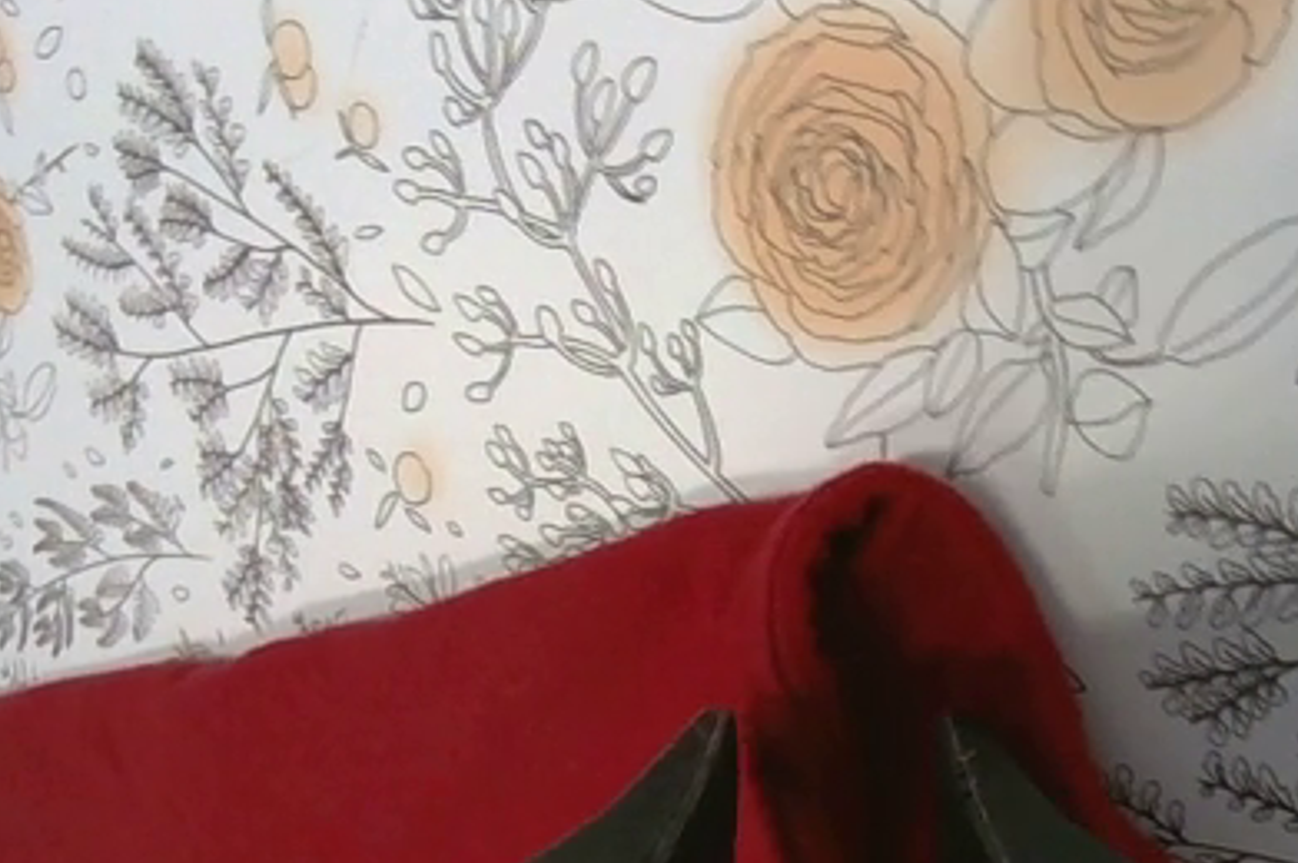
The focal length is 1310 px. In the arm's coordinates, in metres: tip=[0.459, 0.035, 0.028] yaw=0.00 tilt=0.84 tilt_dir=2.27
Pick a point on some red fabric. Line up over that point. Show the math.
Red fabric: at (287, 804)
Where the gripper would land: (862, 723)
Error right in the image: about -0.131 m
Error up in the image: about -0.048 m
Image right, in the arm's axes = (cos(yaw), sin(yaw)) = (cos(0.00), sin(0.00)) = (1.000, 0.000)
Image up, in the arm's axes = (-sin(yaw), cos(yaw)) = (0.000, 1.000)
Move = error right * image right + error up * image up = -0.131 * (1.000, 0.000) + (-0.048) * (0.000, 1.000) = (-0.131, -0.048) m
Goal = tip + move = (0.459, 0.035) + (-0.131, -0.048) = (0.328, -0.013) m
Distance to move = sqrt((-0.131)^2 + (-0.048)^2) = 0.140 m
Lined up already (within 0.02 m)? 0.140 >= 0.02, so no
